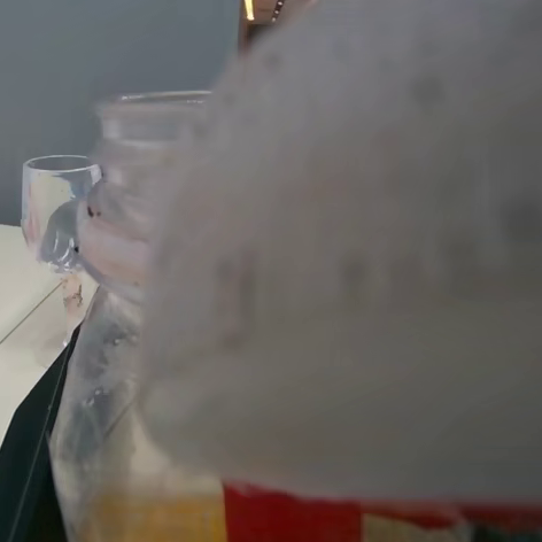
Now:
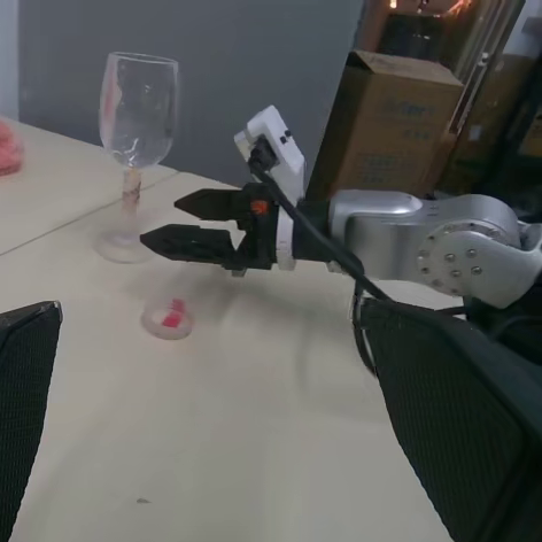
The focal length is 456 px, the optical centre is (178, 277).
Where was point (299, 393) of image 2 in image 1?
hidden
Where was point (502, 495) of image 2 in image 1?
on the gripper
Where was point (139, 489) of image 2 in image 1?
out of view
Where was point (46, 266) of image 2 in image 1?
out of view
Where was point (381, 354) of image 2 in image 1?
on the gripper
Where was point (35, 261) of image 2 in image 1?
out of view
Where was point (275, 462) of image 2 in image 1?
out of view
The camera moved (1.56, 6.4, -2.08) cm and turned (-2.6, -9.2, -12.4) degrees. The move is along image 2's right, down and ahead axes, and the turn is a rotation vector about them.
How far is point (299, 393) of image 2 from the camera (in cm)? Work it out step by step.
In image 1: hidden, so can't triangulate
Depth by eye ≈ 30.3 cm
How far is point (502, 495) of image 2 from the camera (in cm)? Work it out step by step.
In image 1: it moves with the camera, so can't triangulate
Depth by eye ≈ 6.1 cm
